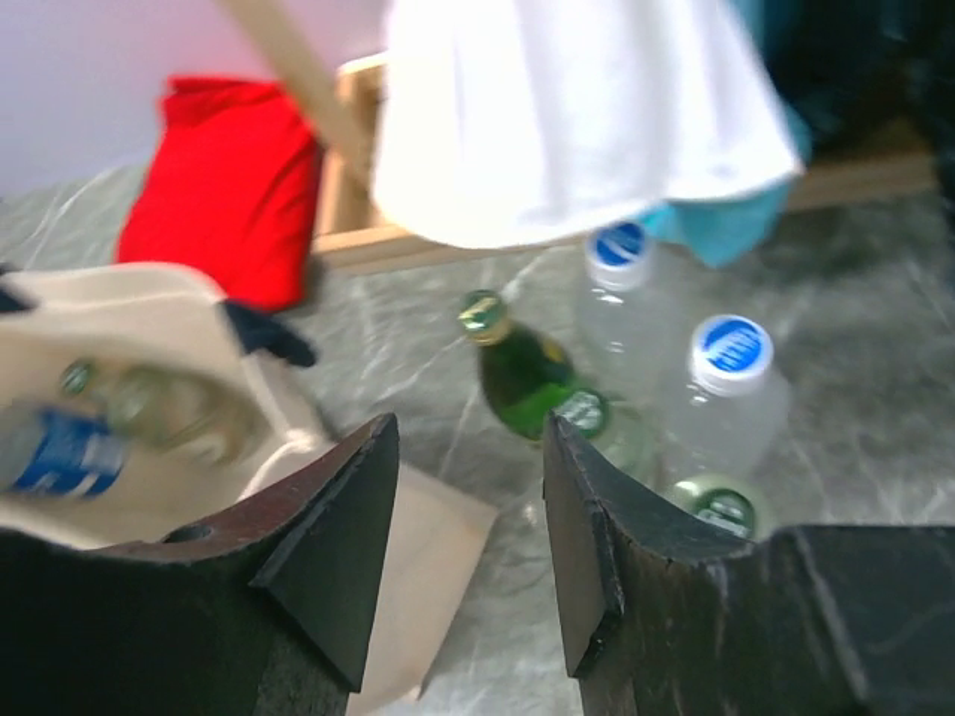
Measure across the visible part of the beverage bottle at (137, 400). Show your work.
Real size ≈ 17.2 cm
Edges: (62, 380), (266, 436)
Size in pixels = √((266 - 62)² + (436 - 380)²) = 212 px
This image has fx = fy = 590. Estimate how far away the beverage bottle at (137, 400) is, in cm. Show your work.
Distance from the camera = focal length · real size / size in pixels = 590 · 17.2 / 212 = 47.9 cm
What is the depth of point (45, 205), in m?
0.78
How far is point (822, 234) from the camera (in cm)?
46.4
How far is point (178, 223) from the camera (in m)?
0.61
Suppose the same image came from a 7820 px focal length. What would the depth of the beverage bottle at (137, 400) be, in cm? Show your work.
Distance from the camera = focal length · real size / size in pixels = 7820 · 17.2 / 212 = 634.5 cm
